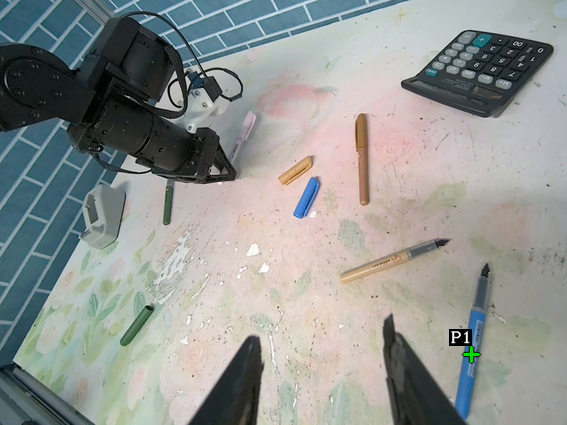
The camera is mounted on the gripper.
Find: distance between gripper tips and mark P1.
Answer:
21.1 cm.
